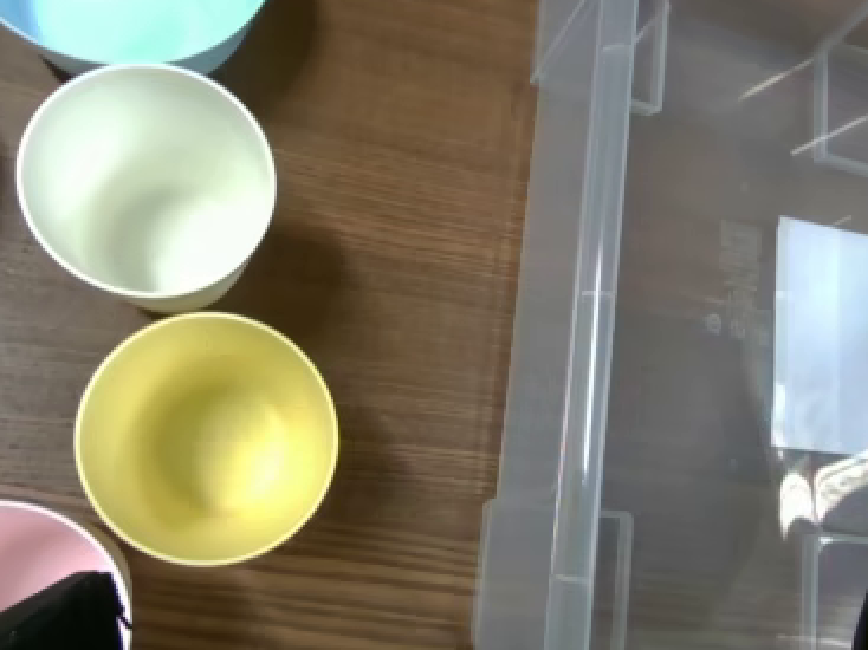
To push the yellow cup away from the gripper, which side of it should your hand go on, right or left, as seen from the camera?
right
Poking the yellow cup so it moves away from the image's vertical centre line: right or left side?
right
